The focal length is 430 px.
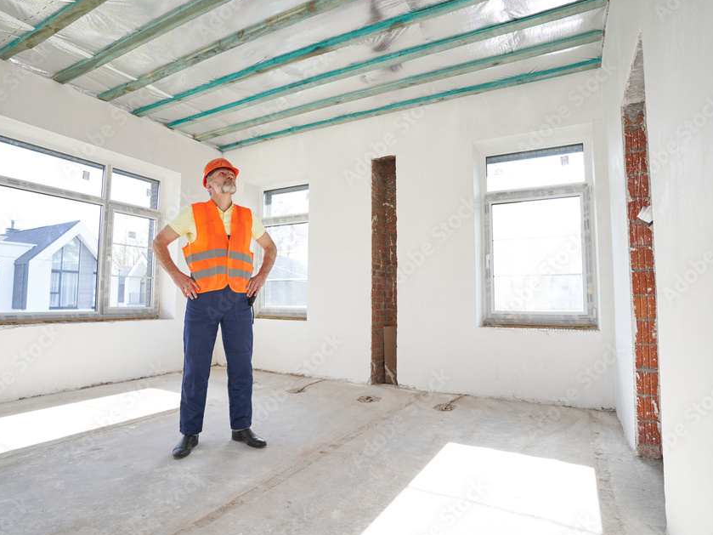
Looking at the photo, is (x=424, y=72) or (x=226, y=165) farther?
(x=424, y=72)

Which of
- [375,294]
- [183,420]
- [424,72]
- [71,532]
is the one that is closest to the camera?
[71,532]

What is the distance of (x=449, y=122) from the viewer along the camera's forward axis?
4305 mm

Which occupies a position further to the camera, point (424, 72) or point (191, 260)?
point (424, 72)

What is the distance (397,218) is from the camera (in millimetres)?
4523

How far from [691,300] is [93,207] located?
498 centimetres

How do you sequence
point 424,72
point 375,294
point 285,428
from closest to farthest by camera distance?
point 285,428 → point 424,72 → point 375,294

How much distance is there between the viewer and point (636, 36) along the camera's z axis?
210 cm

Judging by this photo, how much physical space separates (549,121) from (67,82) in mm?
4427

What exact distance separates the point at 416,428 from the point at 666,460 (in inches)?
61.7

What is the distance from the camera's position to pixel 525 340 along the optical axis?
3833 millimetres

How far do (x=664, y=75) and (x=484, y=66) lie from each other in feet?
7.79

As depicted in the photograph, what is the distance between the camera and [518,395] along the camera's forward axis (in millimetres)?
3837

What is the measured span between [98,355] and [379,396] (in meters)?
2.85

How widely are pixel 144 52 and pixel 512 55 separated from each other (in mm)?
3069

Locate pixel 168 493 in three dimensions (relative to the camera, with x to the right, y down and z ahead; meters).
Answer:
(-0.88, 1.06, 1.95)

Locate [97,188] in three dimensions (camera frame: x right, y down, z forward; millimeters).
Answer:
(-2809, -855, 4480)

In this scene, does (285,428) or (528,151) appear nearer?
(285,428)

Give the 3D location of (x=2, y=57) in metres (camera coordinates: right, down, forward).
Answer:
(-2.99, -1.77, 3.45)

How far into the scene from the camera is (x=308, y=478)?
2.17m

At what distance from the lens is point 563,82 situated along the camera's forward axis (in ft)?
12.7

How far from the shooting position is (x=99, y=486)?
2.00 meters

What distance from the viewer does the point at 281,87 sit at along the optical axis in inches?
163
